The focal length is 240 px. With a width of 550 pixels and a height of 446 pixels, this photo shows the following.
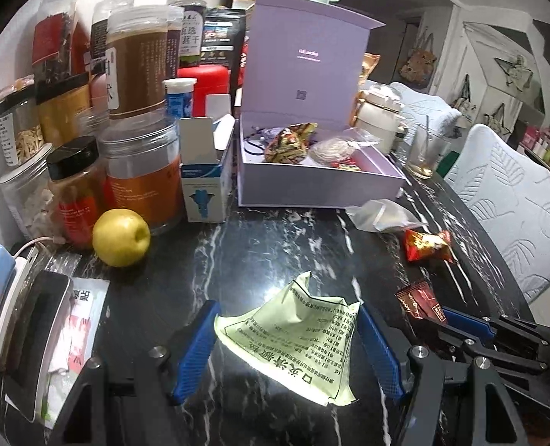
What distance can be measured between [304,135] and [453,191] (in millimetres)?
415

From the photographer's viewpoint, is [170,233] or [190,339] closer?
[190,339]

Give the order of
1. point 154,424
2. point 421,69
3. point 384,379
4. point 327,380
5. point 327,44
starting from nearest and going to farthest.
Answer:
1. point 154,424
2. point 384,379
3. point 327,380
4. point 327,44
5. point 421,69

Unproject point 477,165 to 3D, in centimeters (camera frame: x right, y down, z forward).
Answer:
(50.9, -16.1, 42.6)

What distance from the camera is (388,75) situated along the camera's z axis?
252.2 centimetres

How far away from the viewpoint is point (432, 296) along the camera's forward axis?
0.159 metres

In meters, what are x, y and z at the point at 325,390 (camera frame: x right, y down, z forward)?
(0.022, 0.074, 0.084)

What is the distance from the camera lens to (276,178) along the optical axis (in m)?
0.265

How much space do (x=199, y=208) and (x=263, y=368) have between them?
0.187 meters

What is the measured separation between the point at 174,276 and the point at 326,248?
157 millimetres

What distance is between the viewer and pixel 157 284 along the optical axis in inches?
7.38

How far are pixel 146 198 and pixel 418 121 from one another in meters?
0.864

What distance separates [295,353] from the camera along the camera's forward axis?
91 mm

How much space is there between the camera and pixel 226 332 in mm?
95

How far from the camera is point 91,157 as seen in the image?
6.49 inches

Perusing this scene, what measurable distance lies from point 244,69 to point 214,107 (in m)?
0.153

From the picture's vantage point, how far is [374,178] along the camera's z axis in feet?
0.932

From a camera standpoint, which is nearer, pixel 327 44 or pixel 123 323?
pixel 123 323

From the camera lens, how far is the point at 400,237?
0.282m

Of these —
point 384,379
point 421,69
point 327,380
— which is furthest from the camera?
point 421,69

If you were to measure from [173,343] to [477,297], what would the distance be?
13.39 inches

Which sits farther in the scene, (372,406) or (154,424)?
(372,406)

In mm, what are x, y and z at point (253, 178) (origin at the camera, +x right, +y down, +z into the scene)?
(-24, -50, 261)
